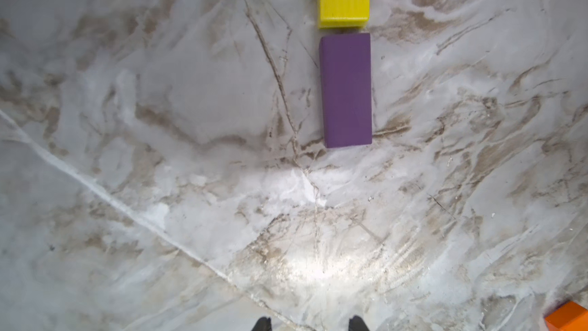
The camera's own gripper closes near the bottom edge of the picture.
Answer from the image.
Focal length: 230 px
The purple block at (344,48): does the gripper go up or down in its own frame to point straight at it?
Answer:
Up
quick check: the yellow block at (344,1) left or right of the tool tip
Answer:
Right
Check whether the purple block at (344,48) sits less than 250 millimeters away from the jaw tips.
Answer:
Yes
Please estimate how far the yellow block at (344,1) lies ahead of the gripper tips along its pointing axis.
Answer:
4 inches
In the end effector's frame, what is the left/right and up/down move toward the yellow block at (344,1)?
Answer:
1 inch to the right and 5 inches up
